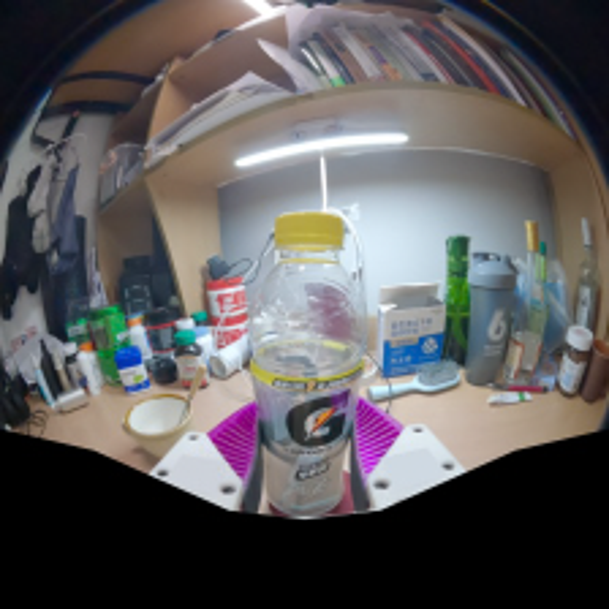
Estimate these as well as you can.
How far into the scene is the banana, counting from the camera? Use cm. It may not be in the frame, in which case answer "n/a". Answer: n/a
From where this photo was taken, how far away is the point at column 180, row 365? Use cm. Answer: 39.5
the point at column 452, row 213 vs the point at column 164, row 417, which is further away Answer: point at column 452, row 213
